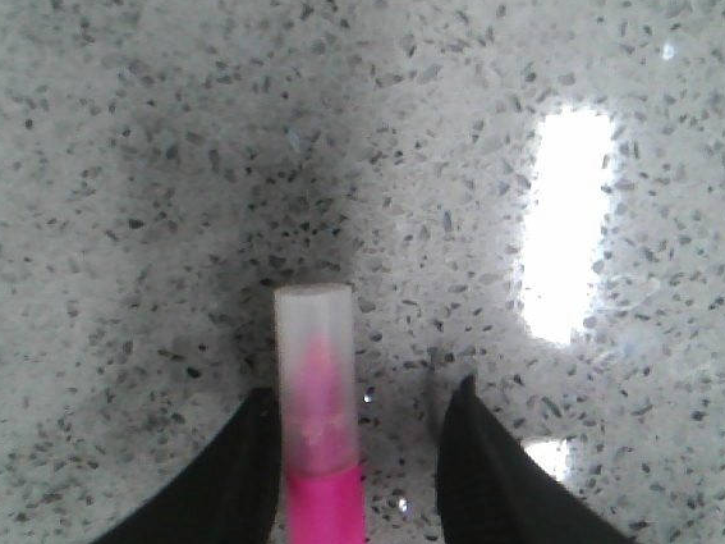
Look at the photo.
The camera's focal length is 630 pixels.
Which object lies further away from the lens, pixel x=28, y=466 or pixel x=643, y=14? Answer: pixel x=28, y=466
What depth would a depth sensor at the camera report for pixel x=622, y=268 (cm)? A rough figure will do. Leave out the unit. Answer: 12
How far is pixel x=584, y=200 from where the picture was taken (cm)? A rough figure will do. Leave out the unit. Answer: 12
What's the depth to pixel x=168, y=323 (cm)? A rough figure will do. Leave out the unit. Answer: 13
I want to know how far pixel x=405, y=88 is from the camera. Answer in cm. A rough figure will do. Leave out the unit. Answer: 12
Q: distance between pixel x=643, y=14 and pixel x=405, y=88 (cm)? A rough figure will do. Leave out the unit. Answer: 5
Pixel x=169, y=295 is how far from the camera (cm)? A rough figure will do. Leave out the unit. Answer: 13
